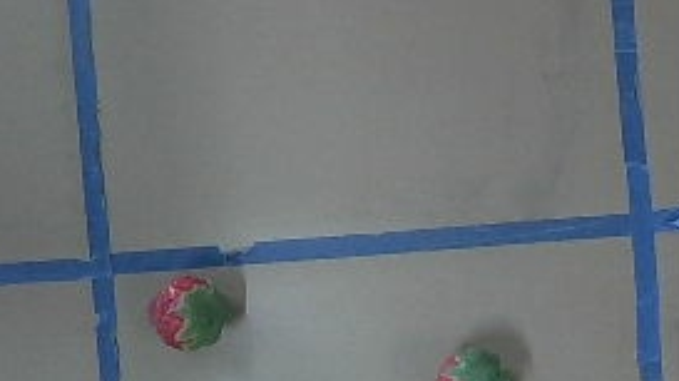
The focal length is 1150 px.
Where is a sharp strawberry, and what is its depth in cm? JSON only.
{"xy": [190, 315], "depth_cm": 49.6}
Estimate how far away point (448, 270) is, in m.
0.52
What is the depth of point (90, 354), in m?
0.52
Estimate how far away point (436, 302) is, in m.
0.52
